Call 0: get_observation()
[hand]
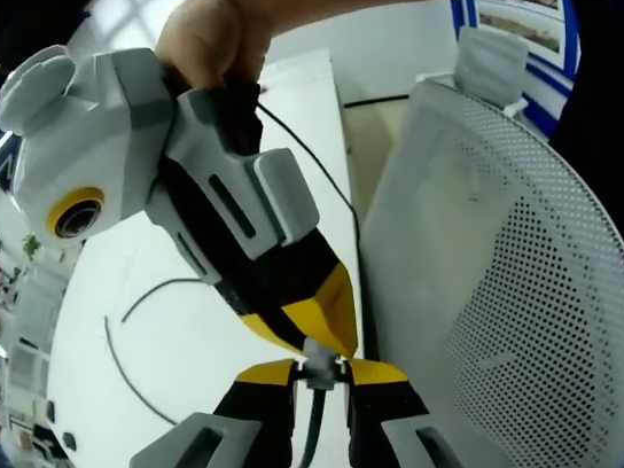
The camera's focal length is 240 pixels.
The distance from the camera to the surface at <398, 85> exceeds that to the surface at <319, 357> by 177.6 centimeters.
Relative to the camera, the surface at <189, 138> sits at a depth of 7.1 centimeters.
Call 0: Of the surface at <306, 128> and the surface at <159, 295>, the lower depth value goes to the surface at <159, 295>.
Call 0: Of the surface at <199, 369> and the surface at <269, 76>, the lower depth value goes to the surface at <199, 369>.
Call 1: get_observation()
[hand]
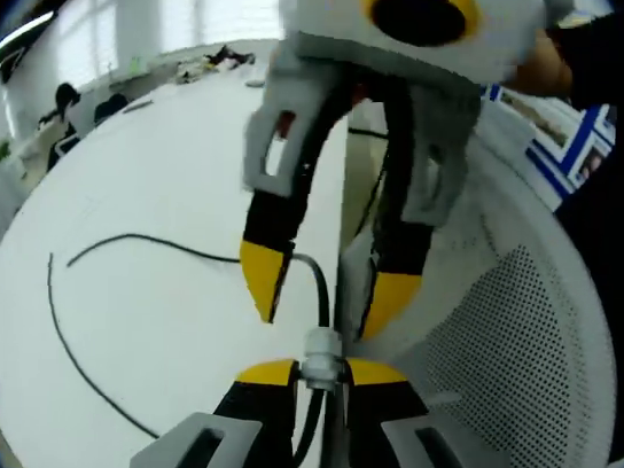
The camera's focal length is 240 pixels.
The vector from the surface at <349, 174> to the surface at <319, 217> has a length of 146.2 centimeters.
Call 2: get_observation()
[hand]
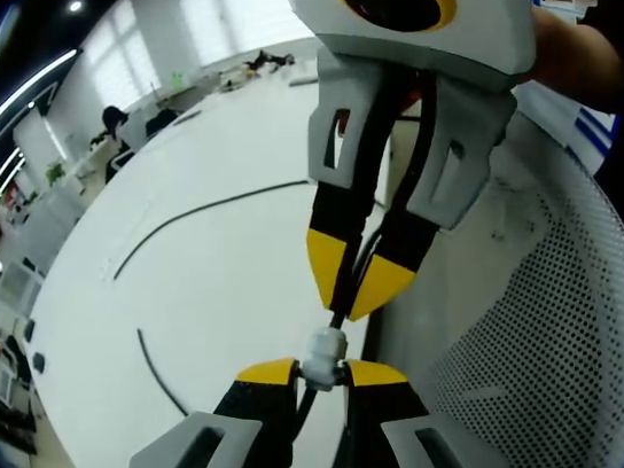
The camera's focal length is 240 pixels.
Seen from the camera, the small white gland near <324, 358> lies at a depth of 10.4 centimeters.
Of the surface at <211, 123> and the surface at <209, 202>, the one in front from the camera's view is the surface at <209, 202>.
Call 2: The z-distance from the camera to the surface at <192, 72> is 190.1 centimeters.
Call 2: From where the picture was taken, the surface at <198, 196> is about 49.7 centimeters away.
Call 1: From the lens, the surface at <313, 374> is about 10.1 centimeters away.
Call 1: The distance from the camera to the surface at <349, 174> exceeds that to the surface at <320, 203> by 135.4 centimeters.
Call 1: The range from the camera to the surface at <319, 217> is 39.0 centimeters.
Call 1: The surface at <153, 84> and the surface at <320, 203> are 216.1 centimeters apart.
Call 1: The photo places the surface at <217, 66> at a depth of 114.1 centimeters.
